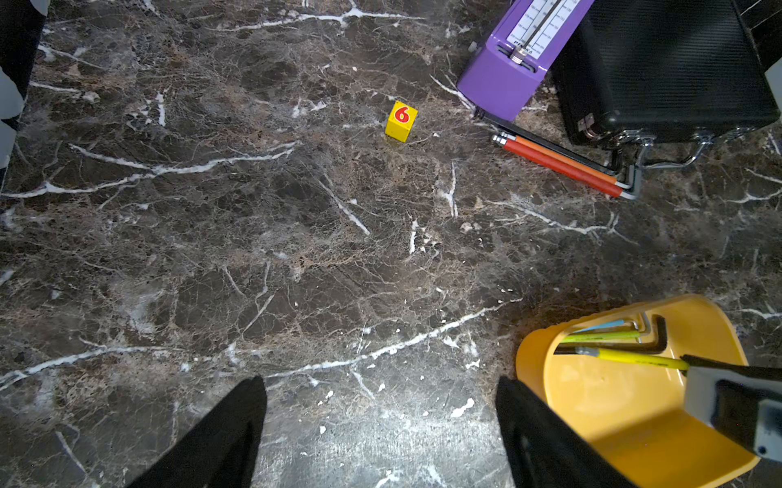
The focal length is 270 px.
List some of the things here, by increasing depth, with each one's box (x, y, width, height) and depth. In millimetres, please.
- yellow hex key: [576, 347, 113, 24], 294 mm
- yellow plastic container: [516, 295, 243, 193], 327 mm
- yellow number cube: [385, 101, 33, 41], 332 mm
- purple metronome: [457, 0, 137, 121], 336 mm
- black case: [553, 0, 227, 147], 369 mm

